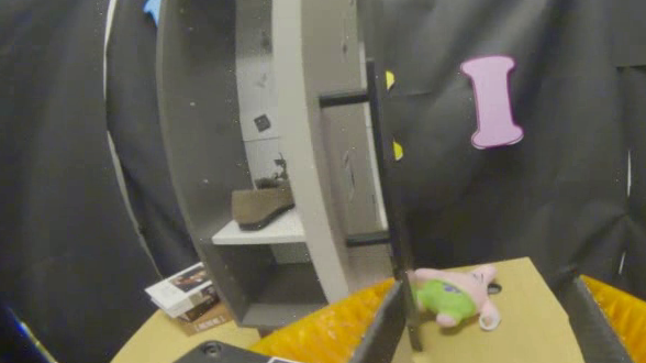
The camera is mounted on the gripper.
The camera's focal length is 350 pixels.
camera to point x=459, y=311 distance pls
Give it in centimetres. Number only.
67.5

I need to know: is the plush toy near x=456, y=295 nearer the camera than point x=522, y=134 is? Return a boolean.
True

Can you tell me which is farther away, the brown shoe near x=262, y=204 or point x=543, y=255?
point x=543, y=255

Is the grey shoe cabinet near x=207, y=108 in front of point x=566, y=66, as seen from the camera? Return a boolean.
True

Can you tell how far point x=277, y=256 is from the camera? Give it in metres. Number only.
0.959

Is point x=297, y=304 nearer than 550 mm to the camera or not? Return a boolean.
False

